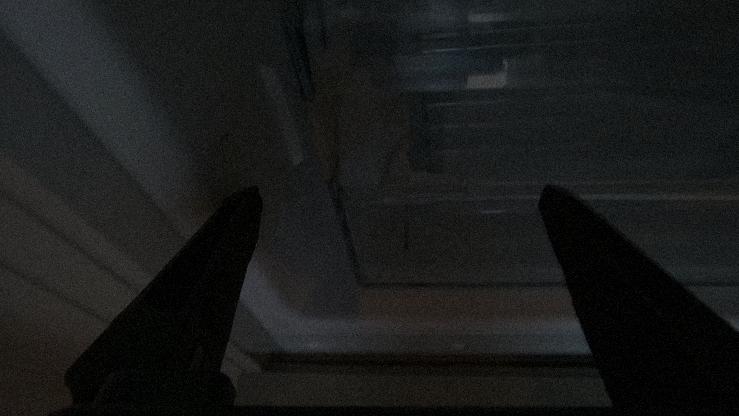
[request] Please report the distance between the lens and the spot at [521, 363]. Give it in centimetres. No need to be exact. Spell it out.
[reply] twenty-two centimetres
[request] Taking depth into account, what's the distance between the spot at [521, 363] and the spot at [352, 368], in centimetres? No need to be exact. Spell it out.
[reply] ten centimetres
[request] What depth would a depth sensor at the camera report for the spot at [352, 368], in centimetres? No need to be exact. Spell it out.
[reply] twenty-three centimetres
